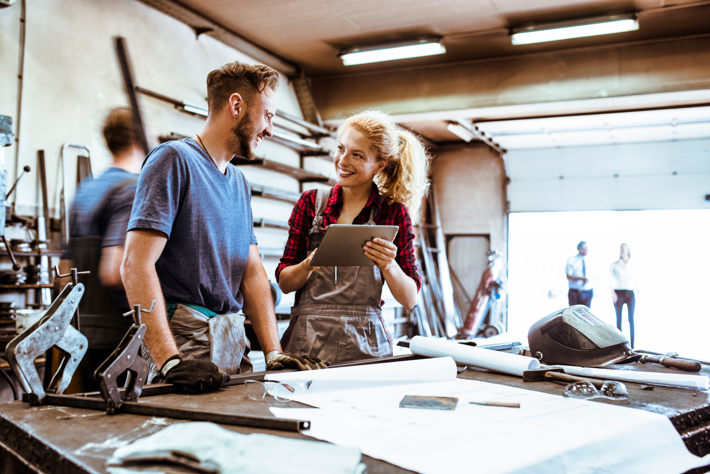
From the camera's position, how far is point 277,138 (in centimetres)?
557

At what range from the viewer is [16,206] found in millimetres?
3531

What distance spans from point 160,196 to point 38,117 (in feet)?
9.58

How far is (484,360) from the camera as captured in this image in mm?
1574

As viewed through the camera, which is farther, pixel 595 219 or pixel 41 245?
pixel 595 219

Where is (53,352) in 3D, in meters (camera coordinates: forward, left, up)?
(2.47, 1.44, -0.55)

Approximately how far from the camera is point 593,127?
303 inches

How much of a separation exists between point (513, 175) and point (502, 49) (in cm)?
395

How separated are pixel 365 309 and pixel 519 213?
26.4ft

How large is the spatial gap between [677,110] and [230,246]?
6808 millimetres

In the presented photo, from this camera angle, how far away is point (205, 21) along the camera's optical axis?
201 inches

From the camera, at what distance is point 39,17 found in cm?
369

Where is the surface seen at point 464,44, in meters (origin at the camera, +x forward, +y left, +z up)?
(5.74, -1.22, 2.14)

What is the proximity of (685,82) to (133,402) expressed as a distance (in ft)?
19.3

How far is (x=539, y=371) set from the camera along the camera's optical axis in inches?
57.4

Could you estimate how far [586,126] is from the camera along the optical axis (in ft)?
25.1

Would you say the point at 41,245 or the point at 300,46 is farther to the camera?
the point at 300,46

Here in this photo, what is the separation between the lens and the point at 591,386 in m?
1.29

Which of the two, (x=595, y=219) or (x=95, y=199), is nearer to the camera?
(x=95, y=199)

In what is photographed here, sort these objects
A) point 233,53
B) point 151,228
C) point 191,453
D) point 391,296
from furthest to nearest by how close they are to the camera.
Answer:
point 391,296 → point 233,53 → point 151,228 → point 191,453

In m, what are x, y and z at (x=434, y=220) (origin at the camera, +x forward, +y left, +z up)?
(9.44, -1.45, 0.31)

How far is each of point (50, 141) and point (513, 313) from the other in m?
7.94

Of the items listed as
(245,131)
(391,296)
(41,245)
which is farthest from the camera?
(391,296)
